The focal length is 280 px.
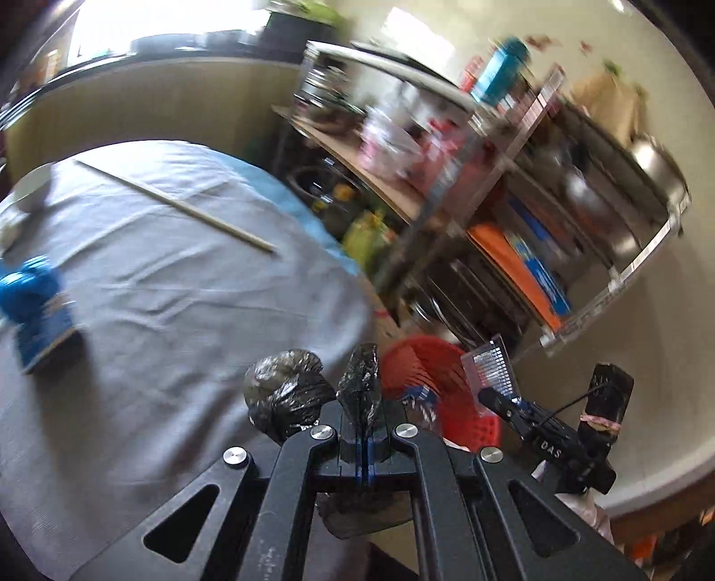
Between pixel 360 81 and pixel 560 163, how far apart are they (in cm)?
114.7

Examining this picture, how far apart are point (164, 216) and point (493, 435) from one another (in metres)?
0.599

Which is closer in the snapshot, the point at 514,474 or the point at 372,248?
the point at 514,474

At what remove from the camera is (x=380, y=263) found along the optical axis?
0.753 m

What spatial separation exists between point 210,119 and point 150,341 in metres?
1.397

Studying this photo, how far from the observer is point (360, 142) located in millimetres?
801

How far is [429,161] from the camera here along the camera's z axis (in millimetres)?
576

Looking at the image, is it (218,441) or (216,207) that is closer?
(218,441)

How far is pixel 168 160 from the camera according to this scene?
0.374m

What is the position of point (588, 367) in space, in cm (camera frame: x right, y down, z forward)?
(80.3, 20.7, 68.5)

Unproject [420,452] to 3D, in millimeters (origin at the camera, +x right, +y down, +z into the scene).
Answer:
(18, 41, 69)

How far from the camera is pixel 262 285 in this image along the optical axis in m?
0.304

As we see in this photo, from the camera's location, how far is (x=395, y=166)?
60.1 cm

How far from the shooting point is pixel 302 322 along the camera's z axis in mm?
296

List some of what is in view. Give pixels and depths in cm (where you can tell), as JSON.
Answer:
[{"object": "metal shelf rack", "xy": [491, 185], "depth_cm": 46.1}, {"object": "blue packet", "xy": [40, 308]}, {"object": "white bowl", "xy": [31, 188]}, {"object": "grey-clothed table", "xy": [178, 313], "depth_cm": 24.1}, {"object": "thin wooden stick", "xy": [178, 206], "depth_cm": 32.0}, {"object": "crumpled black plastic bag", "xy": [286, 395]}]

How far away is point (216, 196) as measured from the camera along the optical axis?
0.360 m

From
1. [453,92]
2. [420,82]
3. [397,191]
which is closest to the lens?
[453,92]

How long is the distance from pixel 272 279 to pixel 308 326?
0.074 metres
